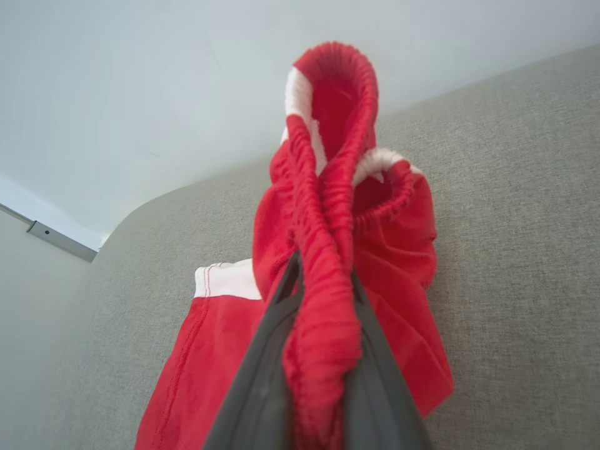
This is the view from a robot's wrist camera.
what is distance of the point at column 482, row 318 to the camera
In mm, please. 137 mm
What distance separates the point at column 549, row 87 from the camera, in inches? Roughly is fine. 8 in
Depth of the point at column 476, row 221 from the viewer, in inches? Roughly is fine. 6 in
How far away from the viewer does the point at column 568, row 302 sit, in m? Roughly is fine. 0.12 m
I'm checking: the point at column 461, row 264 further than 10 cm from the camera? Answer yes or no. Yes
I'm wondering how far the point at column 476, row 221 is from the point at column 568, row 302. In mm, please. 58 mm
